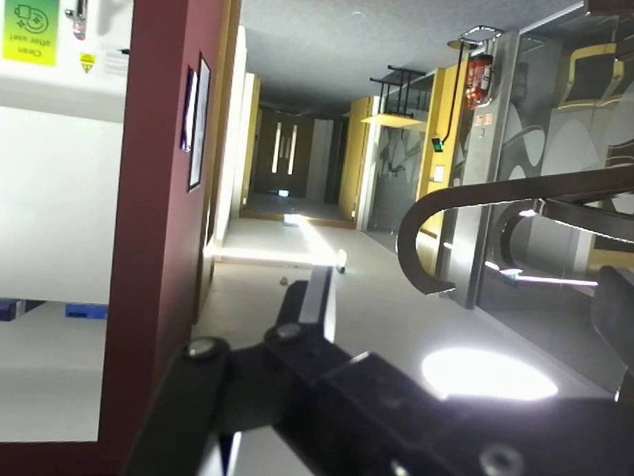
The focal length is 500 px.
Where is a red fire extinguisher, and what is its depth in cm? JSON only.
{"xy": [481, 61], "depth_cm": 561.3}
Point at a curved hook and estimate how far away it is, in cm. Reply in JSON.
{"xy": [581, 186], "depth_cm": 42.9}
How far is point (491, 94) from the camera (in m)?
5.511
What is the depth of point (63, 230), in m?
2.284
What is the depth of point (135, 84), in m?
1.825
